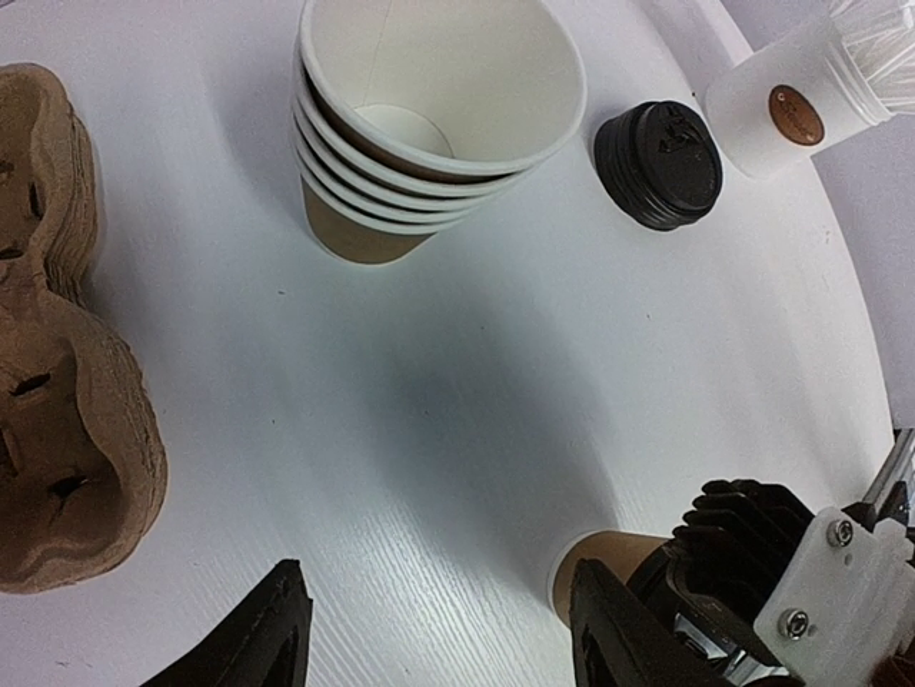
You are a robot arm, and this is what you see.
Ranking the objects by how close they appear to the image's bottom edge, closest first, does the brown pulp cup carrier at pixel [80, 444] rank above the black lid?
Yes.
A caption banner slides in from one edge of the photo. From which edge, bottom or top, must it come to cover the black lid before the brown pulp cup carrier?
Top.
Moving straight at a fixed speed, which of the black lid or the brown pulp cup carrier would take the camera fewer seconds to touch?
The brown pulp cup carrier.
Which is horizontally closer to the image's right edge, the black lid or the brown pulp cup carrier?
The black lid.
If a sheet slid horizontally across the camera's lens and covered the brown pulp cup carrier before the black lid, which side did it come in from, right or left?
Left.
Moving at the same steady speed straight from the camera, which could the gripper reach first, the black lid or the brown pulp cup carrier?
The brown pulp cup carrier.
